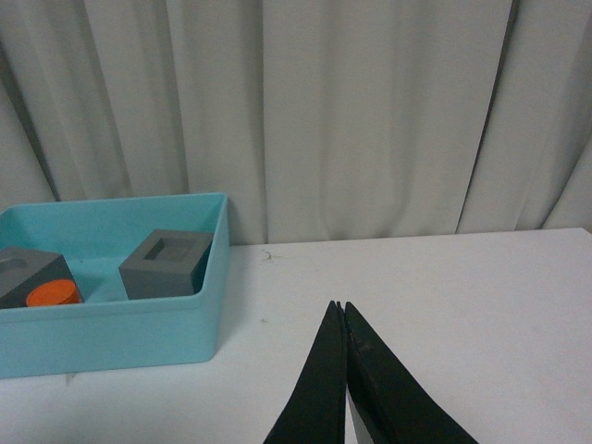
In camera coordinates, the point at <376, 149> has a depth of 543 mm.
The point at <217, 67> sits 459 mm from the camera.
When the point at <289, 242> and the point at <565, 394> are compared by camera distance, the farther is the point at <289, 242>.
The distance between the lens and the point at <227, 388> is 388 mm.
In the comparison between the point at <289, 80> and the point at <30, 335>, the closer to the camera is the point at <30, 335>.
